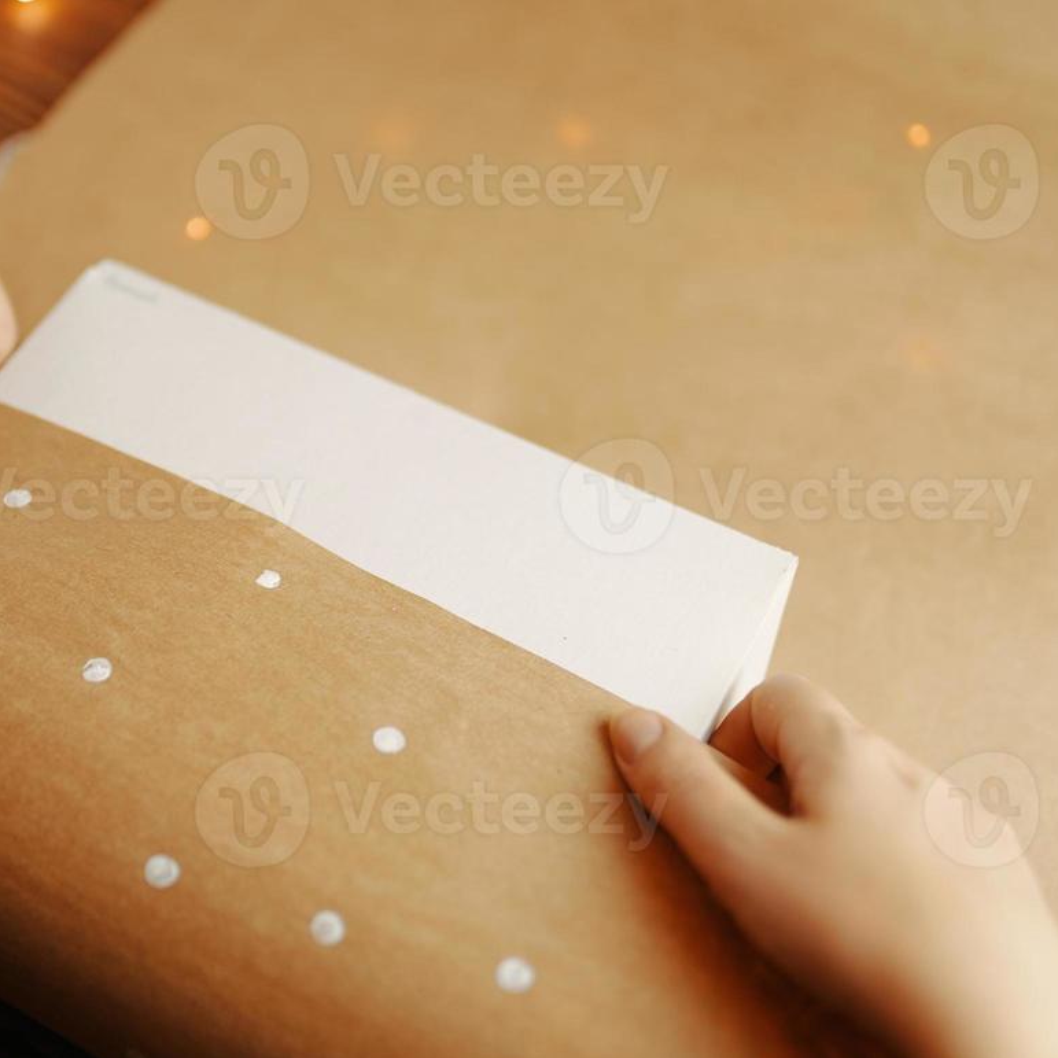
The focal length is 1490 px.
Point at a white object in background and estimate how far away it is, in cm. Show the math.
Position in the image: (415, 490)
Opposite edges: (39, 327), (766, 653)
Apparent size = √((766 - 39)² + (653 - 327)²) = 797 px
Actual size ≈ 22.0 cm
Depth = focal length × actual size / apparent size = 1490 × 22.0 / 797 = 41.1 cm
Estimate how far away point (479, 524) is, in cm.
40.3
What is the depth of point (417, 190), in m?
0.554
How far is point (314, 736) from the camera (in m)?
0.358
